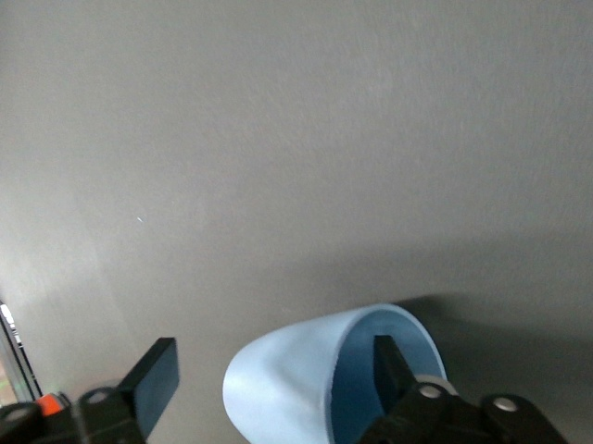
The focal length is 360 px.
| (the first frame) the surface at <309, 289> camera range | 9 inches |
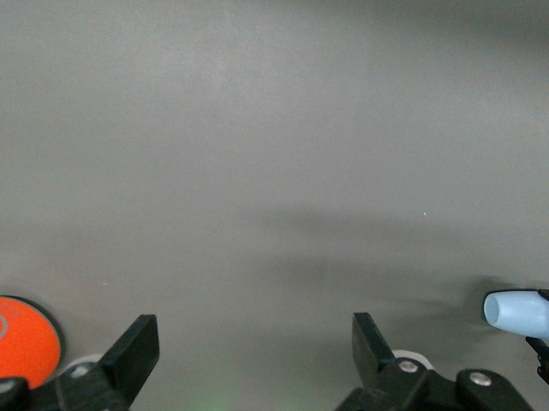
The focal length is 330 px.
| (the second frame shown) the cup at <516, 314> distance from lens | 20 inches |
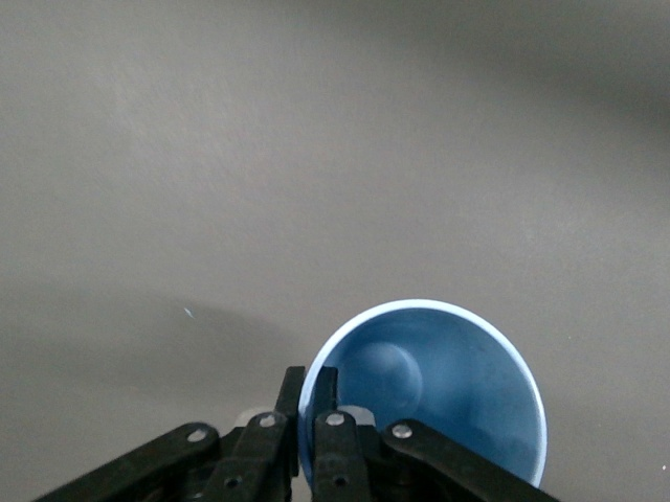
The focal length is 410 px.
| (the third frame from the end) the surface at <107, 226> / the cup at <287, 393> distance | 13 inches |
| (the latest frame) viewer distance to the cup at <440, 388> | 8 inches |
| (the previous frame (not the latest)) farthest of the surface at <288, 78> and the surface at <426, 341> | the surface at <426, 341> |
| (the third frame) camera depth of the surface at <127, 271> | 13 inches |
